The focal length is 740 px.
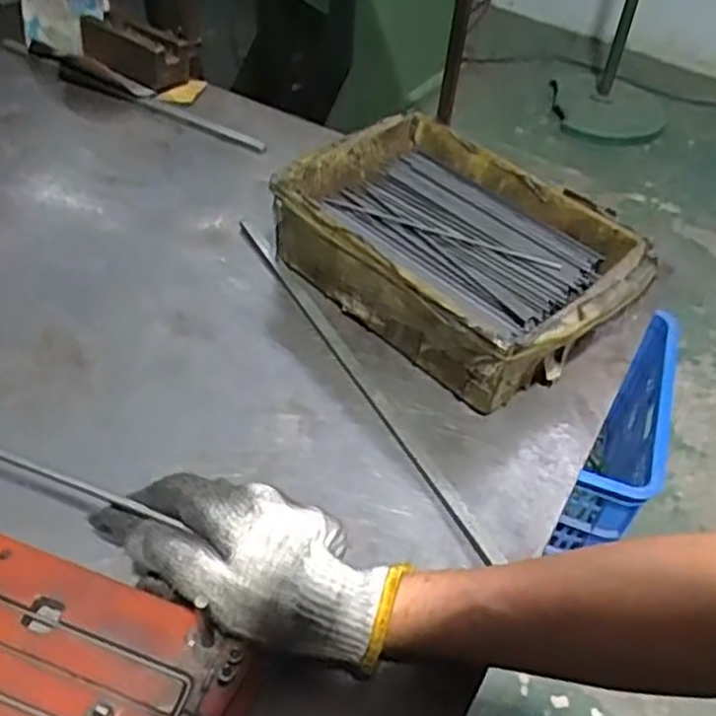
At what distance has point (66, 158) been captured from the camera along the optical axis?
0.696m

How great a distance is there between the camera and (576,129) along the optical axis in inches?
87.17

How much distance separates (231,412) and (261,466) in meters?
0.047

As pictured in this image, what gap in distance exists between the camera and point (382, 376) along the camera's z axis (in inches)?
20.84

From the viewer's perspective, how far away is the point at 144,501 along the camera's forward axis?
0.393m

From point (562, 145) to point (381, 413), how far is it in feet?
6.151

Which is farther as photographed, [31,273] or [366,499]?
[31,273]

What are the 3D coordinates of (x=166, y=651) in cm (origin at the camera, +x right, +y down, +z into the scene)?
(-9.8, 15.0, 37.9)

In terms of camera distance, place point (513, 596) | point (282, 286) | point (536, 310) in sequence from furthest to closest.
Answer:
point (282, 286) > point (536, 310) > point (513, 596)

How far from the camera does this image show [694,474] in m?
1.345

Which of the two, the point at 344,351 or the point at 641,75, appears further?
the point at 641,75

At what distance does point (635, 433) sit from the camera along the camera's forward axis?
1.186 m

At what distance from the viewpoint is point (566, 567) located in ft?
1.199

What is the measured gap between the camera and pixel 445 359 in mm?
512

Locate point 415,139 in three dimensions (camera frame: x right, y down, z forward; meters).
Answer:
(0.052, -0.196, 0.666)

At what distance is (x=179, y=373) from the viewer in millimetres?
513

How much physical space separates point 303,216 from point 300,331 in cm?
8.5

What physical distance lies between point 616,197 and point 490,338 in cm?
165.3

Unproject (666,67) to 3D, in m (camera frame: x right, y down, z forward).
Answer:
(1.015, -0.957, 2.447)

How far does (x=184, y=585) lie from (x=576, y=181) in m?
2.016

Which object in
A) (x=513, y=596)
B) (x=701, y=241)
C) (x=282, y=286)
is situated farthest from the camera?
(x=701, y=241)

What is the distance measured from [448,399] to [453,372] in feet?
0.071

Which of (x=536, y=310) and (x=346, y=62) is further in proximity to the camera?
(x=346, y=62)
